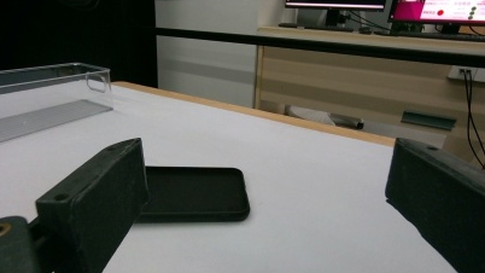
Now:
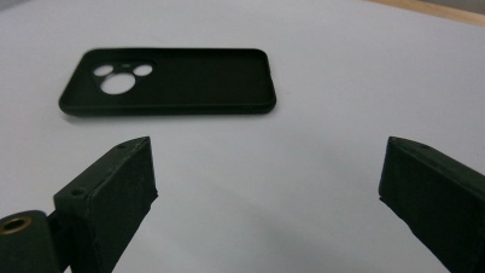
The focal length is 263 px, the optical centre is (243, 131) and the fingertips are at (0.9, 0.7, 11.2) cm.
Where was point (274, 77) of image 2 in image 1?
[248, 191]
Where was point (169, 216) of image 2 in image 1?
out of view
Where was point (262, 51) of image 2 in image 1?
[238, 169]
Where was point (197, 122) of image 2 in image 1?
[180, 229]
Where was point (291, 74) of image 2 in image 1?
[263, 188]
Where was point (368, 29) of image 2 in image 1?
[326, 153]
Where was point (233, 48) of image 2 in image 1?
[214, 167]
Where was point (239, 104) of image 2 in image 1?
[217, 212]
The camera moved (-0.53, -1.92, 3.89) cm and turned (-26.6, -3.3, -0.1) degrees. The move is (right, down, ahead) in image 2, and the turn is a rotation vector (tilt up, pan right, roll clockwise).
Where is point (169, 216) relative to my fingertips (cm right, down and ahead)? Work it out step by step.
In image 1: out of view, so can't triangulate
Depth by eye ≈ 15.1 cm
Right of the camera = (x - centre x) · depth / focal length = (169 - 243) · 15.1 / 263 = -4.2 cm
Down from the camera = (y - centre y) · depth / focal length = (216 - 131) · 15.1 / 263 = 4.9 cm
Offset = (right, down, depth) - fingertips = (-4.2, 4.9, 15.1) - (0.9, 0.7, 11.2) = (-5.1, 4.2, 3.9) cm
Would closing now pinch that exact spot? no
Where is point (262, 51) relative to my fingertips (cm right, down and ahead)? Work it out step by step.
In image 1: (238, 169)
Lens distortion: small
Corrected for the turn = (238, 169) rotated by (26.6, 3.3, 0.1) degrees = (254, 44)
Shift in x = 254 - 262 = -8 px, too small to triangulate
Depth by eye ≈ 25.0 cm
Right of the camera = (x - centre x) · depth / focal length = (262 - 243) · 25.0 / 263 = 1.8 cm
Down from the camera = (y - centre y) · depth / focal length = (51 - 131) · 25.0 / 263 = -7.6 cm
Offset = (right, down, depth) - fingertips = (1.8, -7.6, 25.0) - (0.9, 0.7, 11.2) = (0.9, -8.3, 13.8) cm
Would closing now pinch that exact spot? no
